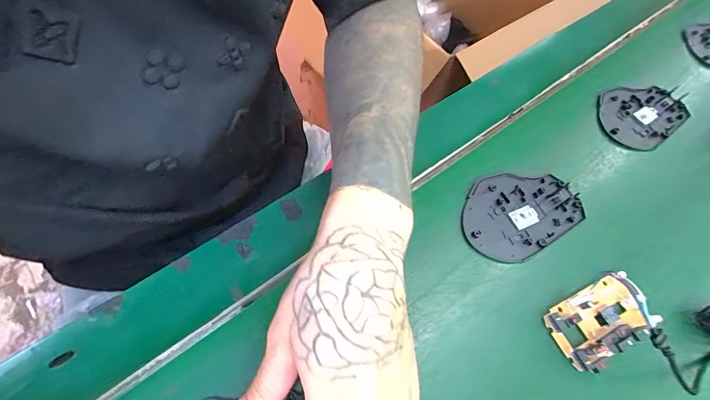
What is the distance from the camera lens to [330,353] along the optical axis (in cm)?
16.3

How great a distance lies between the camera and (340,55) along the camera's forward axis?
0.26 m

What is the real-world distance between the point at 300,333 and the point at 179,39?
0.18 metres

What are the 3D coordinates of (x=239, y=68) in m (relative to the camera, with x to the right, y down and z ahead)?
(-0.079, -0.090, 0.238)

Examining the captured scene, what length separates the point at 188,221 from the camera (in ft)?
1.09

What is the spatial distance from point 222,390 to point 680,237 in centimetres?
39.0

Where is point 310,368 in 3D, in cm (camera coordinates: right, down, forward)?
(-2.1, 7.9, 16.3)

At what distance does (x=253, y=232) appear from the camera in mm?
258

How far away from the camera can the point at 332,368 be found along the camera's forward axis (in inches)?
6.35

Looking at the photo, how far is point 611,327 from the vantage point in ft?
0.84

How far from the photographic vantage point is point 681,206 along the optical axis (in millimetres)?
325

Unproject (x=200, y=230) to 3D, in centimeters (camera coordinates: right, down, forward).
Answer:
(-15.4, 3.0, 34.6)

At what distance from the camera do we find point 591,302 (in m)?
0.26

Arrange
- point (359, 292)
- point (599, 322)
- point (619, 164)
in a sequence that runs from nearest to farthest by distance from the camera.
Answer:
point (359, 292) < point (599, 322) < point (619, 164)

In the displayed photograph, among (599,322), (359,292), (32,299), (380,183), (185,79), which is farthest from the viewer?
(32,299)

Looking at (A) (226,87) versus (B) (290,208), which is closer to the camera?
(A) (226,87)

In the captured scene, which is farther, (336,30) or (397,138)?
(336,30)

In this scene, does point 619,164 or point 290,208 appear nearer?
point 290,208

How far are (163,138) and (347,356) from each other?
17.7 cm

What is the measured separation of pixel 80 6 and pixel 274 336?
18.9cm

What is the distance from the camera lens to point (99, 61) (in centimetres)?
18.6

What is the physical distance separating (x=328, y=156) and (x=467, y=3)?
652 mm

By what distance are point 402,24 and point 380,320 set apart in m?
0.21
